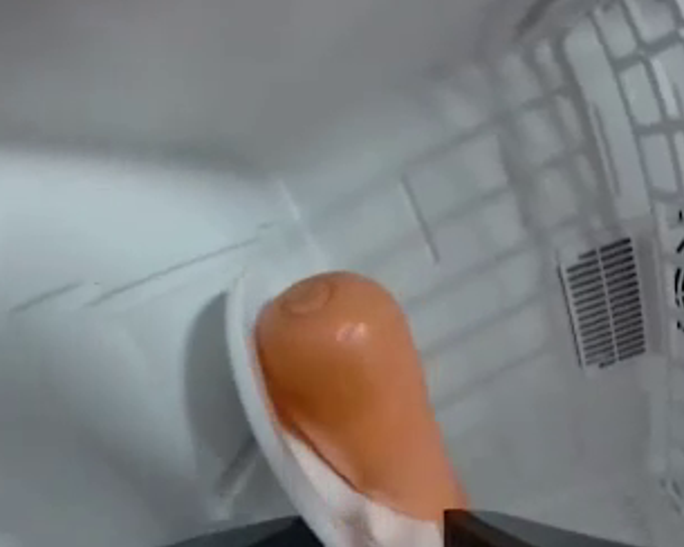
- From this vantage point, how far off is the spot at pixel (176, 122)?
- The depth is 11 centimetres.
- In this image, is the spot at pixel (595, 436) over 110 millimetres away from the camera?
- Yep.
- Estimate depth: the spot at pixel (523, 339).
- I'd estimate 19 centimetres.
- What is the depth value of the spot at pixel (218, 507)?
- 9 centimetres or so.
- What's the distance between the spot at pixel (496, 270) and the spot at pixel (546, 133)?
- roughly 8 centimetres
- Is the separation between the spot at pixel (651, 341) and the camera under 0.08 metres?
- Nope.
